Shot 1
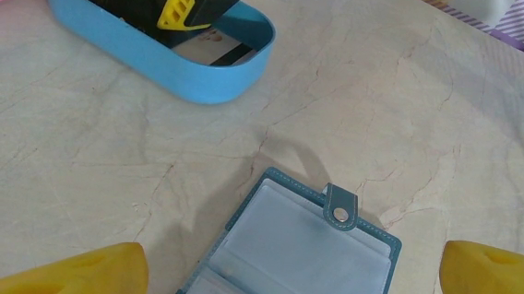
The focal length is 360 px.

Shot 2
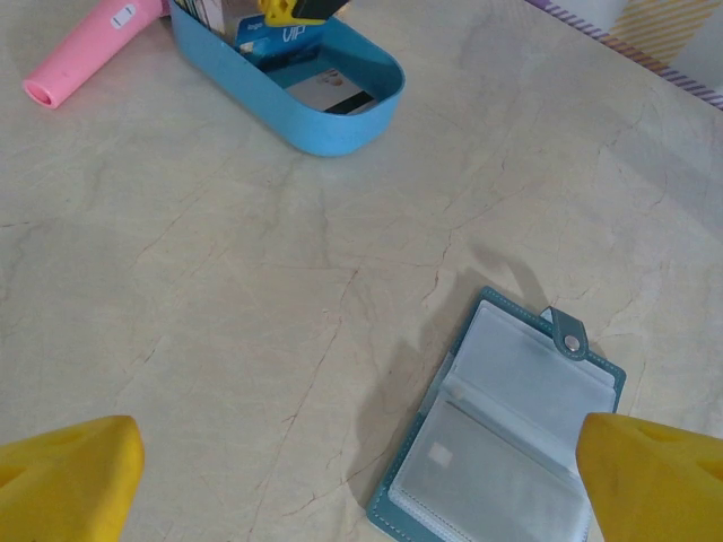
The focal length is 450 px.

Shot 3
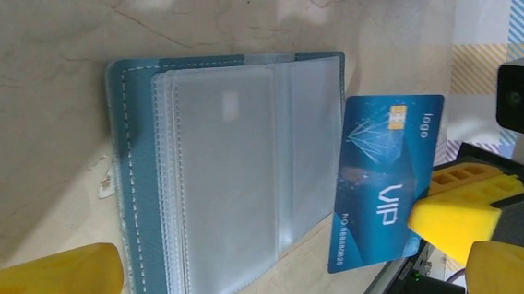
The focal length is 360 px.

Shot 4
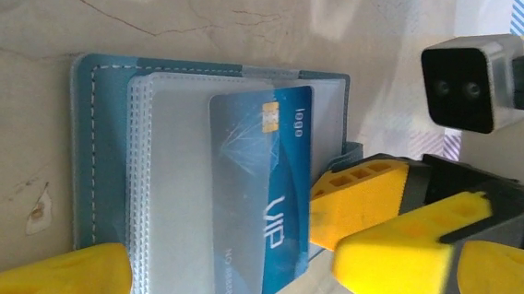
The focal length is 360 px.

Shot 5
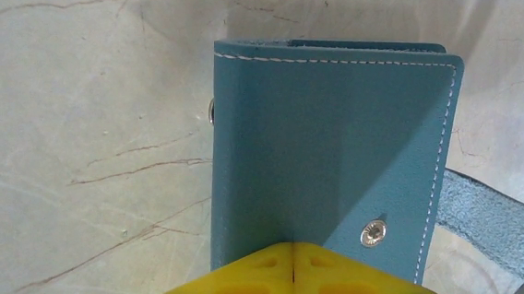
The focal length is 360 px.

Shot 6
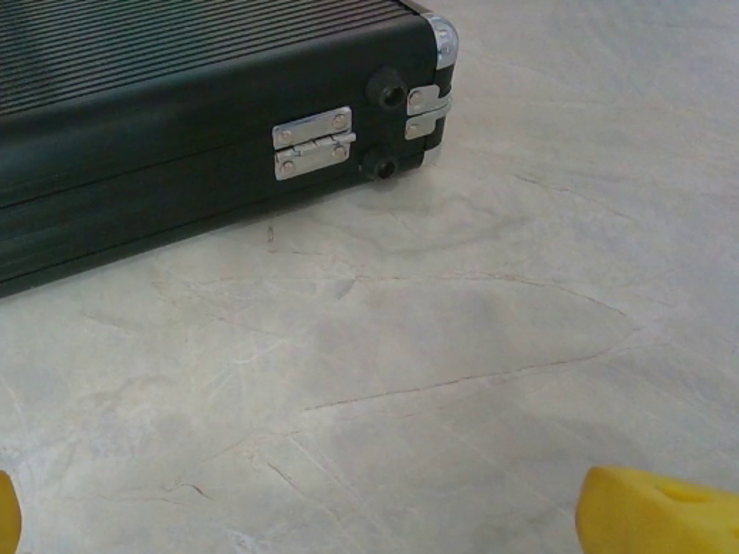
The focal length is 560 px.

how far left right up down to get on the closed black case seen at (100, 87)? 6.3 centimeters left and 5.2 centimeters up in the gripper frame.
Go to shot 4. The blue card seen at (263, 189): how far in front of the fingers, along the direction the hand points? 4.4 centimeters from the fingertips.
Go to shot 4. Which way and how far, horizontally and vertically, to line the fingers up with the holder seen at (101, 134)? 4.6 centimeters left and 3.2 centimeters up.
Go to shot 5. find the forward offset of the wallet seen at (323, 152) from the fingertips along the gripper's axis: 0.6 centimeters along the approach axis.
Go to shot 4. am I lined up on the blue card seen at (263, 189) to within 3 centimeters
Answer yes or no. Yes.
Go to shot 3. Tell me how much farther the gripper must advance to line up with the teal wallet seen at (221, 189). That'd be 4.6 centimeters.
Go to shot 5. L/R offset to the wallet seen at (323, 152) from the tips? My estimate is 0.7 centimeters right.
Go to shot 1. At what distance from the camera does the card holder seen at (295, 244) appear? Roughly 21.5 centimeters.
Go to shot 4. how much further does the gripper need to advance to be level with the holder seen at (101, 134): 1.0 centimeters.
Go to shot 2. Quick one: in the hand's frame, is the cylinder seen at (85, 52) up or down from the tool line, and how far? Just 7.6 centimeters up.
